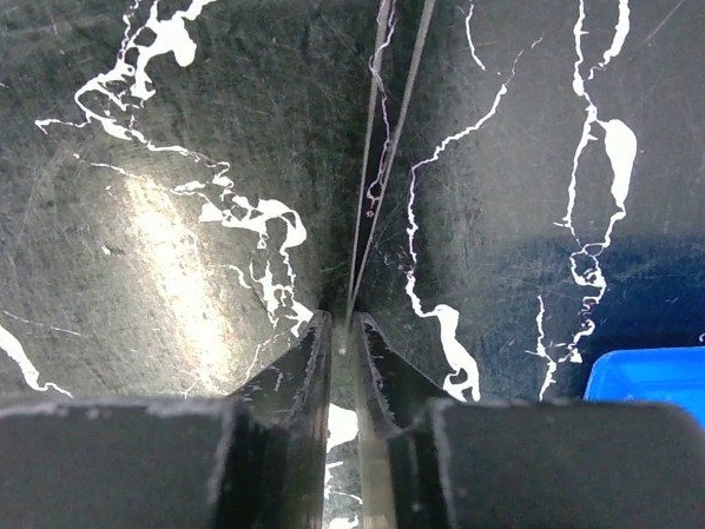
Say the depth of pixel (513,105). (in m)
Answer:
0.126
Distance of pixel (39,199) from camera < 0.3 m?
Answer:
Yes
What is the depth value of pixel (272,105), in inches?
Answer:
4.8
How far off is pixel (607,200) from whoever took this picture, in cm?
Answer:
14.0
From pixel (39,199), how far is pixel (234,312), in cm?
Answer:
6.4
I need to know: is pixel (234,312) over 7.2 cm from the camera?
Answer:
Yes
